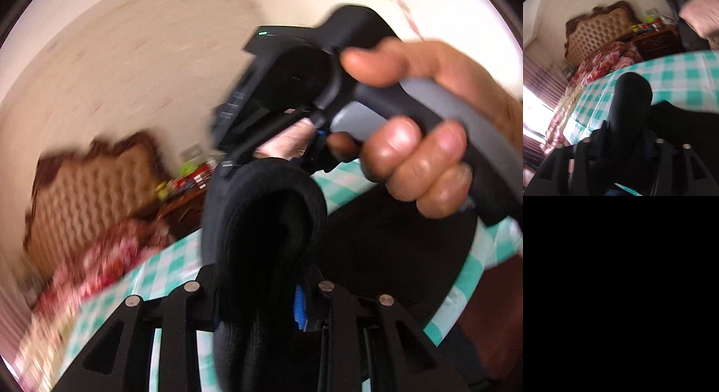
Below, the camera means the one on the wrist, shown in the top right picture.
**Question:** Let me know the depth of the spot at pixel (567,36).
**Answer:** 140.7 centimetres from the camera.

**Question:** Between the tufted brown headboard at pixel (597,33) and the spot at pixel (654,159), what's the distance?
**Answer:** Close to 169.0 centimetres.

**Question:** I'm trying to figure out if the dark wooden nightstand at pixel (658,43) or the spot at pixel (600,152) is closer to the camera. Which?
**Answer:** Looks like the spot at pixel (600,152).

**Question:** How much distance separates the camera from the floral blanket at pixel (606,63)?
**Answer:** The floral blanket at pixel (606,63) sits about 98.3 centimetres away.

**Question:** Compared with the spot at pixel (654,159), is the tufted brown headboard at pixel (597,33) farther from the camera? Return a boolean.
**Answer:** True

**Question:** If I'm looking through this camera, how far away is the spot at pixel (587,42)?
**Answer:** Around 147.7 centimetres.

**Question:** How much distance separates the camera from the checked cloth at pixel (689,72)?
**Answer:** The depth is 27.0 centimetres.

